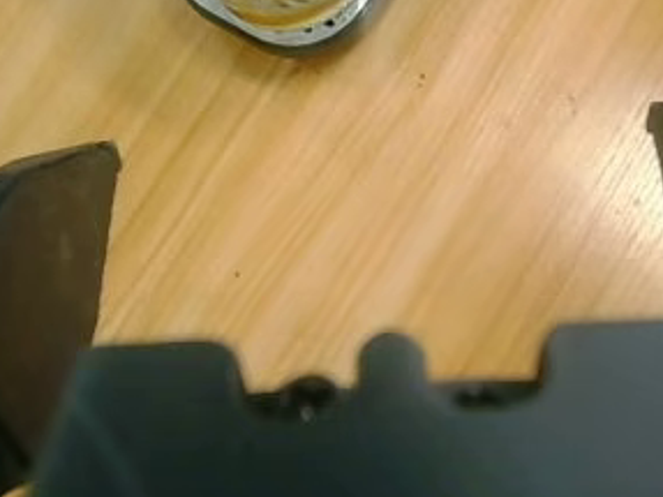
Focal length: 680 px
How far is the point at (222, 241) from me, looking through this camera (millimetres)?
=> 273 mm
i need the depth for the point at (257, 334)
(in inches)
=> 10.5 in
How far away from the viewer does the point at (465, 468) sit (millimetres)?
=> 49 mm
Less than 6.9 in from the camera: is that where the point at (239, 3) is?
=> nope
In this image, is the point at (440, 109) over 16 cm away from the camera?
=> yep
